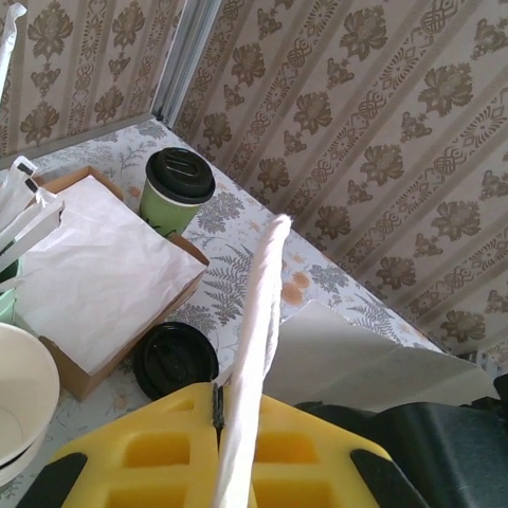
Scanning the photo bottom row first and moving up, which gets encountered later, the loose black lid or the coffee cup?
A: the loose black lid
B: the coffee cup
B
If I tell the robot to shift its gripper rightward in the camera frame, will that help it reach the loose black lid?
A: no
B: yes
A
Which image half, right or left, should the arm drop a lid in so it shares a side with the coffee cup?
A: right
B: left
B
